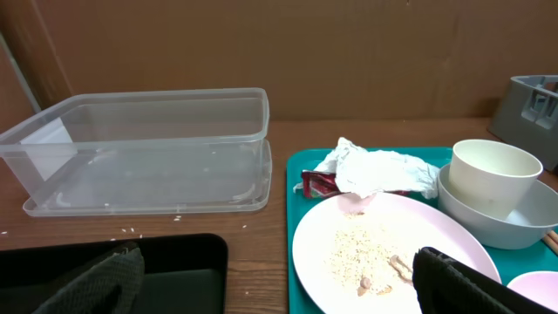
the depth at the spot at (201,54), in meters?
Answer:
0.548
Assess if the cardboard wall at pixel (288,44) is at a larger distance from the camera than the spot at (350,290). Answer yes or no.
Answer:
Yes
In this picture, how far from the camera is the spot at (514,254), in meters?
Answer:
0.293
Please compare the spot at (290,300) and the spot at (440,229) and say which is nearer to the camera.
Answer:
spot at (290,300)
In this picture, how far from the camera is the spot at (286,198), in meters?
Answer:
0.387
